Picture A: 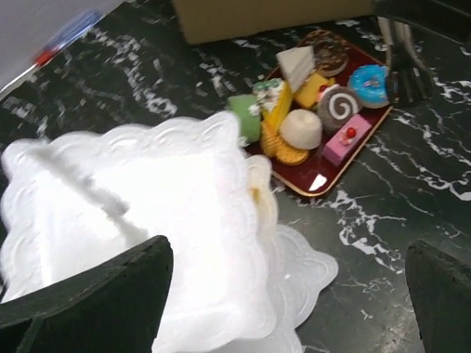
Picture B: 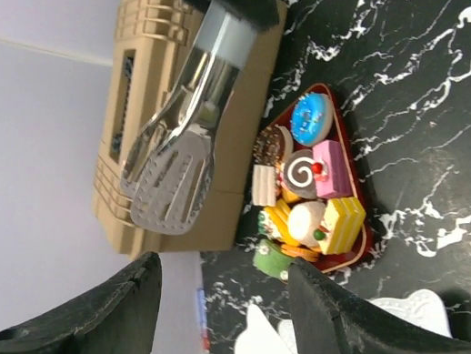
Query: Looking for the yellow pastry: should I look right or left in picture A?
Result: right
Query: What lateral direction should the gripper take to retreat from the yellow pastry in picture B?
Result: left
